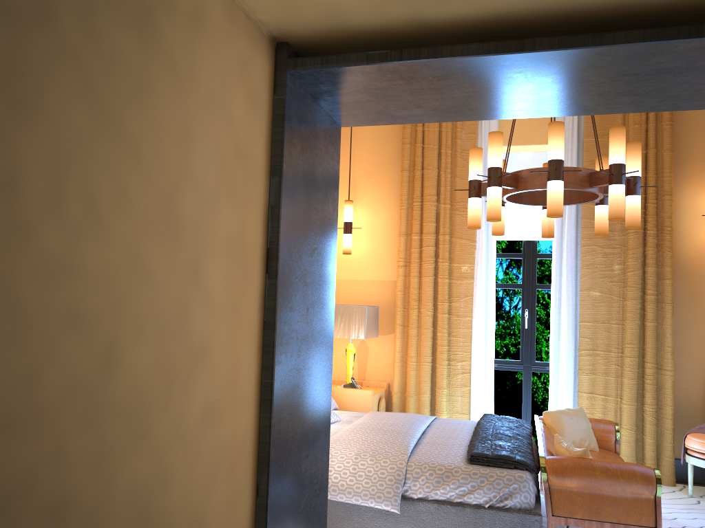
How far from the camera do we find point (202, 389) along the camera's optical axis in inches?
57.9

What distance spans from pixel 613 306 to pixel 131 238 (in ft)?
16.4

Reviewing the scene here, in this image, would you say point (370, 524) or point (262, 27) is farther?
point (370, 524)

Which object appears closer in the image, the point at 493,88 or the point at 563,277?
the point at 493,88

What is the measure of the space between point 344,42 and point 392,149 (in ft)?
14.3

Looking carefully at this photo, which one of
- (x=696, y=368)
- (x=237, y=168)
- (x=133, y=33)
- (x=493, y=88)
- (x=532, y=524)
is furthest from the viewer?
(x=696, y=368)

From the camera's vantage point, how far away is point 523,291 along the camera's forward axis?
596 centimetres

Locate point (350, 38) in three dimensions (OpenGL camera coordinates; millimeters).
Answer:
(-5, 708, -1809)

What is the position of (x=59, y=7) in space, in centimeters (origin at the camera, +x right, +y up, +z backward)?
(-48, 44, -100)

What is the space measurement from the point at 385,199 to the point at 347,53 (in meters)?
4.35

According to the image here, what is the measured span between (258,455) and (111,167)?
1.00 meters

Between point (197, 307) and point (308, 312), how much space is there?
0.66 meters

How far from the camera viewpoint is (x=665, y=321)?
5.21 meters

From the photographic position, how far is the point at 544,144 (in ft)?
18.9

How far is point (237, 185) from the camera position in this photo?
1.63 meters

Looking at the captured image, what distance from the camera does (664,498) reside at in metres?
4.73

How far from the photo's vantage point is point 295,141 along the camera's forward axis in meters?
1.92

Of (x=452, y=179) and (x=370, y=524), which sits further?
(x=452, y=179)

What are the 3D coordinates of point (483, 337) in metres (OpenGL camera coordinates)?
(1.22, -0.56, -5.69)

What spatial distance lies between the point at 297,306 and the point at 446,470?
191 cm

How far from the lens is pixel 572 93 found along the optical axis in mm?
1946

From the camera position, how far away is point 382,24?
5.63 feet

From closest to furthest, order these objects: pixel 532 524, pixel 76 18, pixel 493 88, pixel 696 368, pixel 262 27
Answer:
pixel 76 18, pixel 262 27, pixel 493 88, pixel 532 524, pixel 696 368
